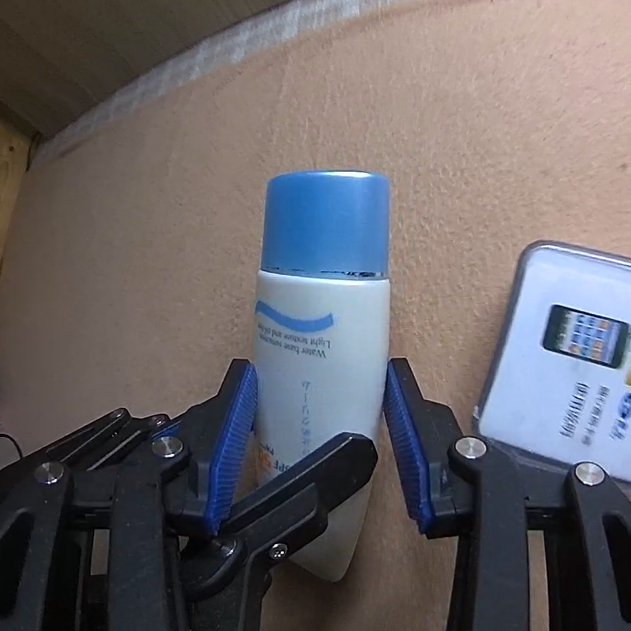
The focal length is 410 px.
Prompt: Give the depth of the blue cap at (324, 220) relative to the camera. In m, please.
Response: It's 0.097 meters away.

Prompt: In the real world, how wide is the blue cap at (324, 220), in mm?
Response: Probably around 32 millimeters.

